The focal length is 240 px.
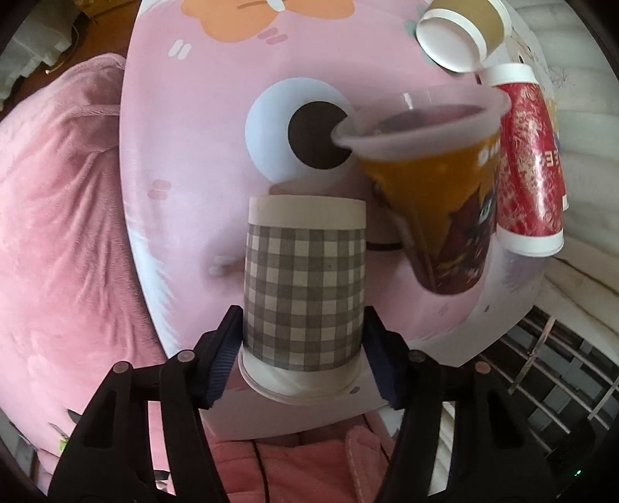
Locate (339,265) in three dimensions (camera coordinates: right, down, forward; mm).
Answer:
(14, 8, 93)

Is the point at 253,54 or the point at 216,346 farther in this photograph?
the point at 253,54

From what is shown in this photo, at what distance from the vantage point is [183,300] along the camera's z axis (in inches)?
5.67

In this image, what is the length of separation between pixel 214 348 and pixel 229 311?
27mm

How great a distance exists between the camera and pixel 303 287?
0.294 ft

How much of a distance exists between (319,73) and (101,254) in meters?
0.346

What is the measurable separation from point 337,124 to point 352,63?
4.9 centimetres

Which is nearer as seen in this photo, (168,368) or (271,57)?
(168,368)

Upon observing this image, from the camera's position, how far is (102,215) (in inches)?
9.38

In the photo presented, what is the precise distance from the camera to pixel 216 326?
6.14 inches

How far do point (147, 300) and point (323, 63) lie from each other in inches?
7.79

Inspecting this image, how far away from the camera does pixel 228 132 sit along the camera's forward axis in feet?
0.395

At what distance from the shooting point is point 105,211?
242 mm

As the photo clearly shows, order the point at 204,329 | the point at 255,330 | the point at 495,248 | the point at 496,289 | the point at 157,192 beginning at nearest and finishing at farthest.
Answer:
the point at 255,330 → the point at 157,192 → the point at 204,329 → the point at 495,248 → the point at 496,289

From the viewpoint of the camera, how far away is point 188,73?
0.330 ft

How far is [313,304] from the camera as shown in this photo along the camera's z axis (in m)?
0.090

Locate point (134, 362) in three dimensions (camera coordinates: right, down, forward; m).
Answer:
(-0.305, 0.213, 0.309)

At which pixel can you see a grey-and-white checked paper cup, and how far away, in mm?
(306, 286), 90 mm
